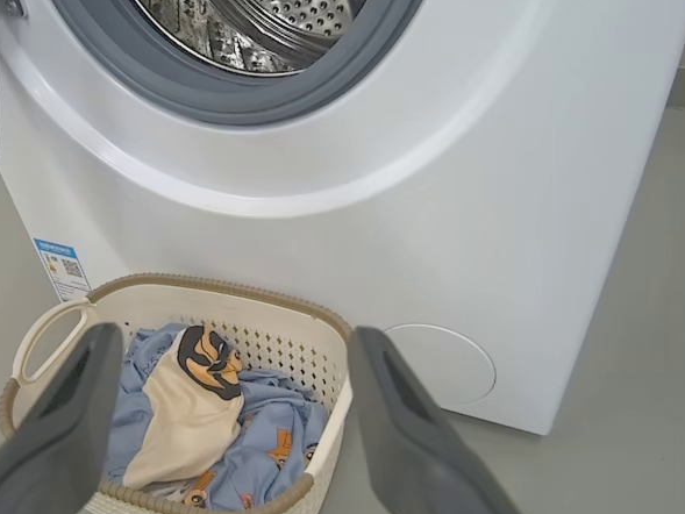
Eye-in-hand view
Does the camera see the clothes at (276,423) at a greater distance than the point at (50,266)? No.
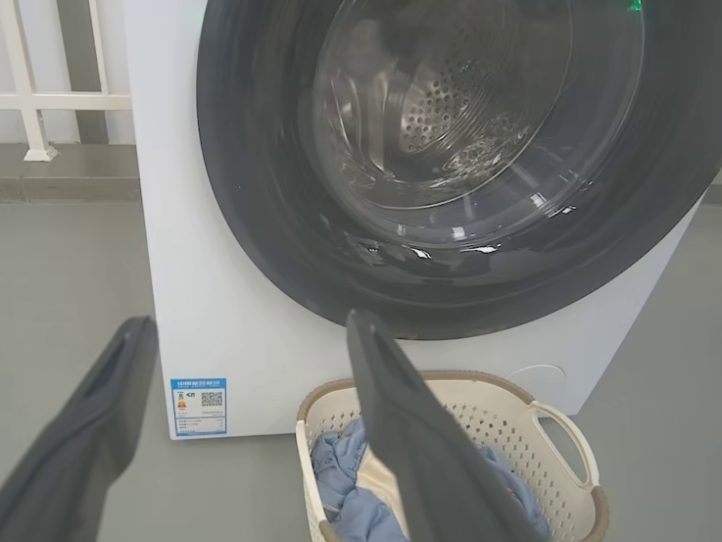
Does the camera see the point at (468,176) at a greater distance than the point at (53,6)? No.
